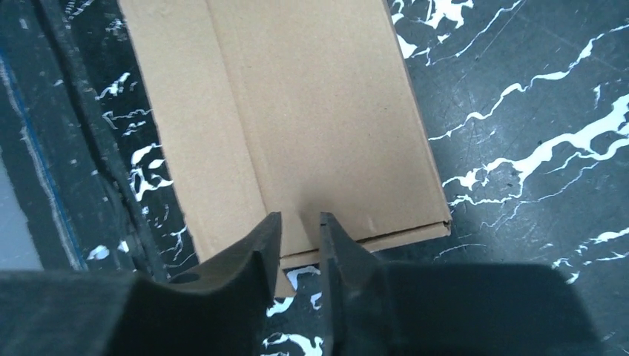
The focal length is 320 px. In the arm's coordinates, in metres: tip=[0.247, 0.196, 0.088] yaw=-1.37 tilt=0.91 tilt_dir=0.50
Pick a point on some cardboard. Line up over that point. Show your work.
Cardboard: at (280, 90)
Spot straight below the gripper: (312, 214)
Error right in the image: about -0.017 m
Error up in the image: about 0.064 m
Image right, in the arm's axes = (cos(yaw), sin(yaw)) = (cos(-1.37), sin(-1.37)) = (0.199, -0.980)
Image up, in the arm's axes = (-sin(yaw), cos(yaw)) = (0.980, 0.199)
Move = error right * image right + error up * image up = -0.017 * (0.199, -0.980) + 0.064 * (0.980, 0.199) = (0.059, 0.029) m
Target = tip + move = (0.247, 0.196) + (0.059, 0.029) = (0.306, 0.225) m
Length of the move = sqrt(0.059^2 + 0.029^2) = 0.066 m
Lined up to begin with (within 0.02 m)? 0.066 >= 0.02, so no
